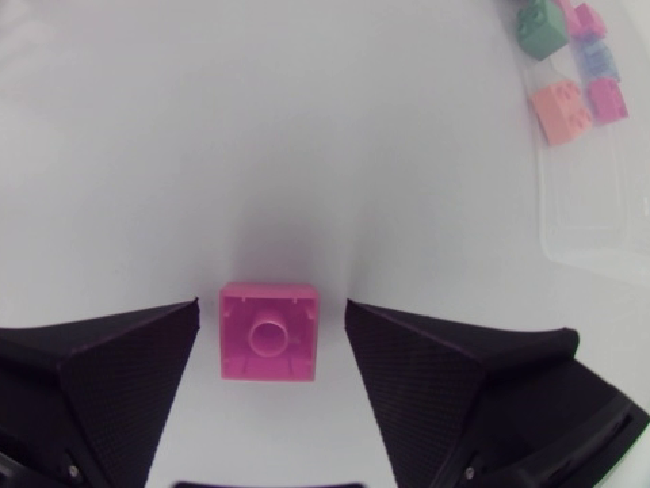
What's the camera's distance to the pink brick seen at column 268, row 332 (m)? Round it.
~0.10 metres
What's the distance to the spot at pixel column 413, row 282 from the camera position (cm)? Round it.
~13 centimetres
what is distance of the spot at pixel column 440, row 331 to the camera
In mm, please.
~66 millimetres
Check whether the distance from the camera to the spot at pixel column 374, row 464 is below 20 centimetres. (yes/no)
yes
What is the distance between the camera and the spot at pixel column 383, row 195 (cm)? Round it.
~12 centimetres
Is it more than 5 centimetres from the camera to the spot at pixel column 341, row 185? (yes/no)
yes
